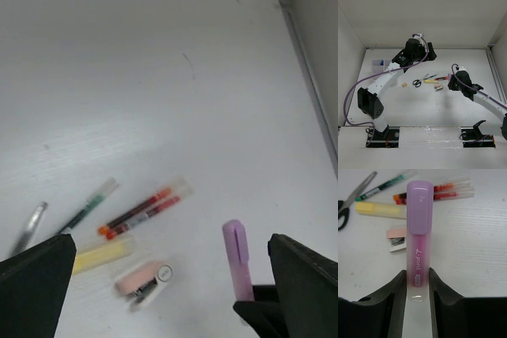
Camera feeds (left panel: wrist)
To center on the pink marker near column 236, row 259, the arm must translate right.
Along where the gripper points, the separation between its tips and the pink marker near column 236, row 259 is 0.090 meters.
